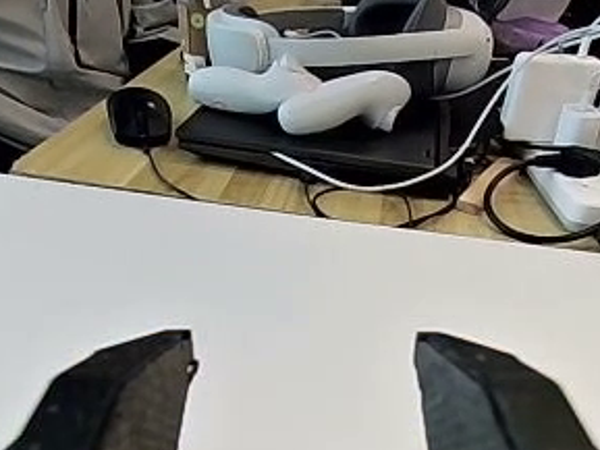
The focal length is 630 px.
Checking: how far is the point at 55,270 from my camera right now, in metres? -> Looks like 0.403 m.
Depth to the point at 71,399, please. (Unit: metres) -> Its depth is about 0.070 m.
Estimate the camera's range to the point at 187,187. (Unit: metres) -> That's 0.546 m.
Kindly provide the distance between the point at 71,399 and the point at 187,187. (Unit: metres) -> It comes to 0.483 m.
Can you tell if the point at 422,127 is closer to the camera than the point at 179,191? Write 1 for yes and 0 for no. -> 0
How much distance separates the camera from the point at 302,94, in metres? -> Looks like 0.592 m.
